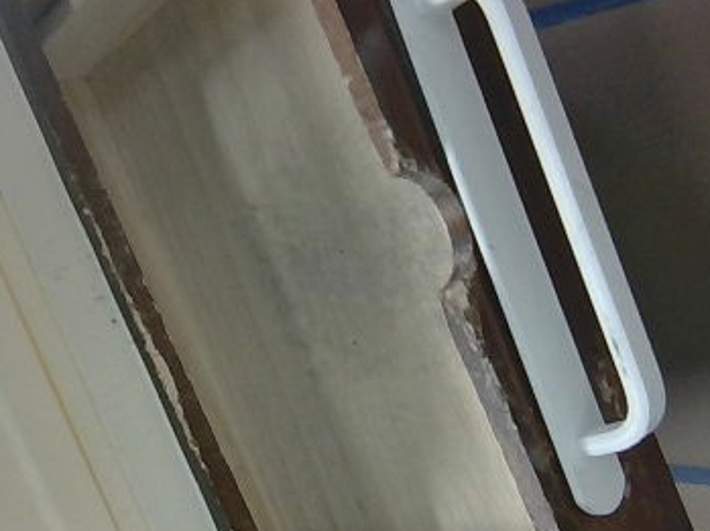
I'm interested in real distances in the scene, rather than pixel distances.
Query: The spot at (470, 489) is how far from the spot at (599, 53)? Tell me briefly.
Result: Looks like 8.1in.
Query: The spot at (100, 300) is how far from the spot at (570, 336)? Tell me briefly.
Result: Looks like 7.4in.
Query: The spot at (259, 49) is how far from the spot at (373, 175)? Tell me briefly.
Result: Looks like 3.0in.
